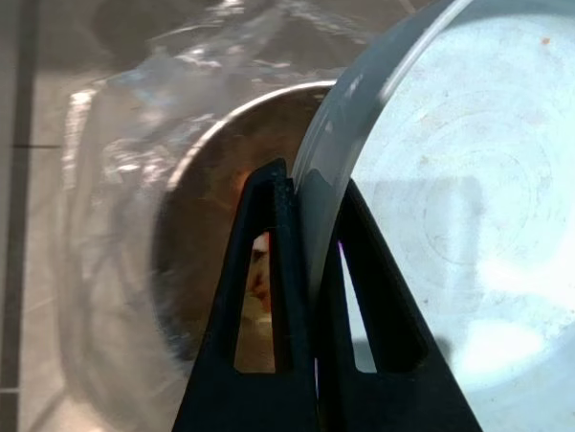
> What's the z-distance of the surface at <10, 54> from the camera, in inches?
22.9
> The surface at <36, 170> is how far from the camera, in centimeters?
60.6
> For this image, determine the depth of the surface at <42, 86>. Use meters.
0.609
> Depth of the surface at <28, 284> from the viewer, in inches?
23.6
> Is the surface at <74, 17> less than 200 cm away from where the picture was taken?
Yes
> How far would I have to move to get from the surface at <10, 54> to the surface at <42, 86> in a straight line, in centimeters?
4.3
